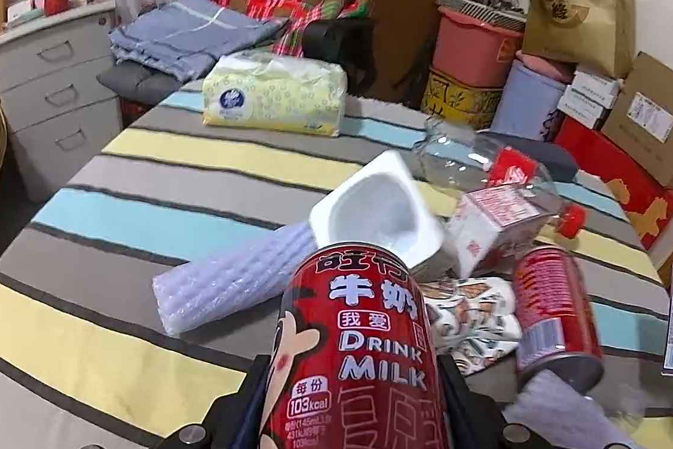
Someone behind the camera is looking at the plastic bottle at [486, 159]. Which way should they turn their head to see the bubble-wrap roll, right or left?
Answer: Left
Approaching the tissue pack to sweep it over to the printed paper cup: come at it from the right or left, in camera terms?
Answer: Left
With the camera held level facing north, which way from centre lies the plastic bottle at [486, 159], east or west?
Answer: East
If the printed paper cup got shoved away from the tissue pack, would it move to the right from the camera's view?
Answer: Yes
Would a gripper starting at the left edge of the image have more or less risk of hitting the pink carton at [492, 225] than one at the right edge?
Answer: Less
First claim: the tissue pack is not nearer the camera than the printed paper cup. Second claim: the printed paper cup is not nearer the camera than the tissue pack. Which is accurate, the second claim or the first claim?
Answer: The first claim
